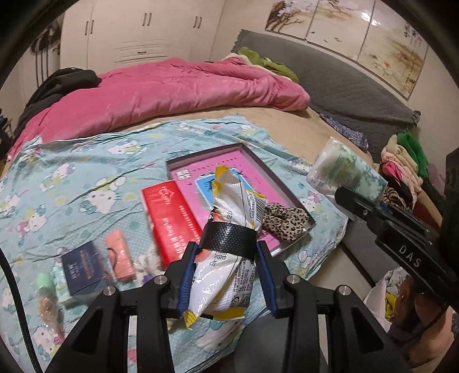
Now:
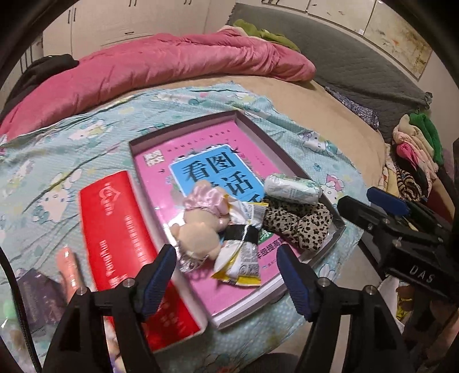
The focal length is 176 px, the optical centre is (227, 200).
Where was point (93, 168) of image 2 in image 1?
[135, 177]
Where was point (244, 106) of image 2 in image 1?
[247, 137]
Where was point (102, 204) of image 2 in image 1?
[162, 198]
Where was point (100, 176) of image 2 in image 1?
[143, 183]
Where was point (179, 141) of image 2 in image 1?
[200, 164]
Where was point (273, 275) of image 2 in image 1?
hidden
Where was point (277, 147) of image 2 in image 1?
[270, 171]
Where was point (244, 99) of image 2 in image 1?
[247, 131]
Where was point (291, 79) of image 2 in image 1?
[287, 109]
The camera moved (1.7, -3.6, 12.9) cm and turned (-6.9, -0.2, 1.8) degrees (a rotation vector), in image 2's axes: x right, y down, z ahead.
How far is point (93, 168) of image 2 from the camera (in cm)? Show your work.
Same point in image 1: (135, 177)
Lens distortion: too large to triangulate
Depth ~ 24.5 cm
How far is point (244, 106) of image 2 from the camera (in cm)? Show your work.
Same point in image 1: (247, 137)
Lens distortion: too large to triangulate
Depth ~ 40.9 cm
